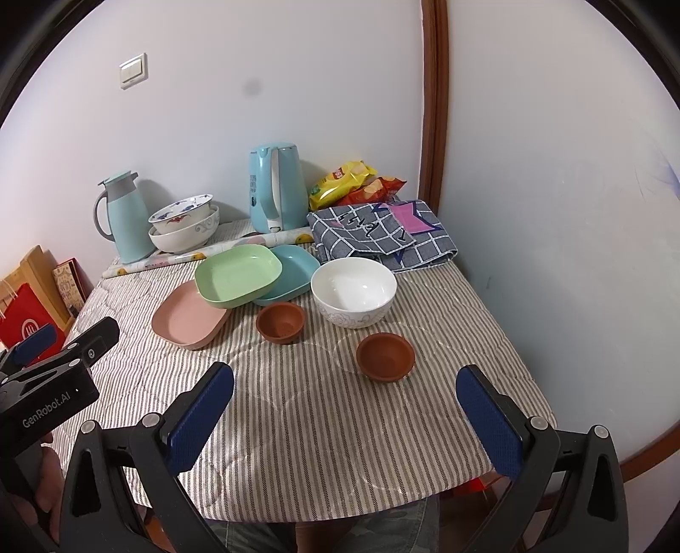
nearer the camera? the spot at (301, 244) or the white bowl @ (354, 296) white bowl @ (354, 296)
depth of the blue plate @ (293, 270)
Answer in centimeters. 47.5
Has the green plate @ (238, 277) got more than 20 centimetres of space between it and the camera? yes
